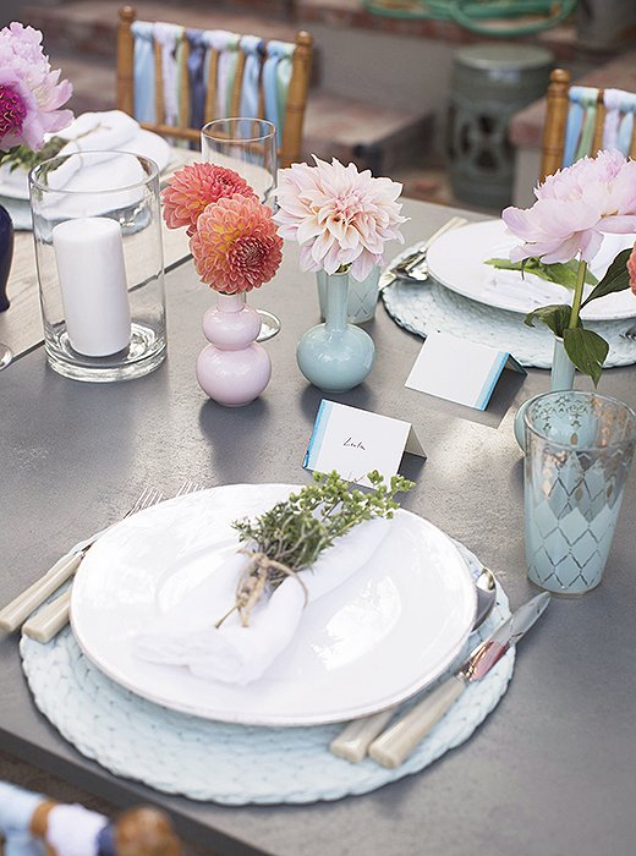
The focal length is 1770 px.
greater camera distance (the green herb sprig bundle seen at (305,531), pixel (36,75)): pixel (36,75)
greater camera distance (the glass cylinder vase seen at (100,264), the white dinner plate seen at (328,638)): the glass cylinder vase
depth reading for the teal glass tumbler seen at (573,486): 1.2 meters
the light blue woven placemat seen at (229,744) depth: 1.1 meters
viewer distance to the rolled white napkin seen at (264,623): 1.1 meters
